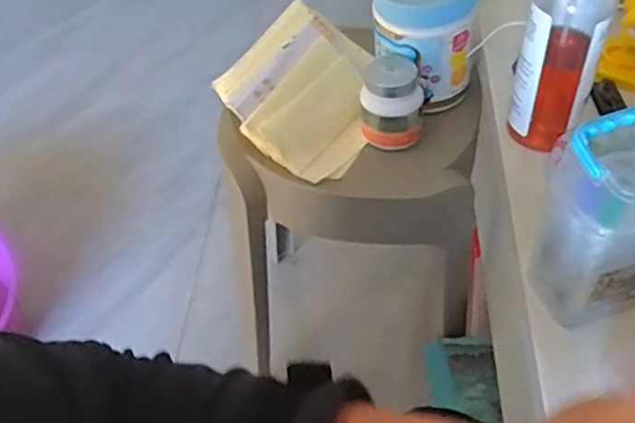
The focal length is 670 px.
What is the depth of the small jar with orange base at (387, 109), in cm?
61.8
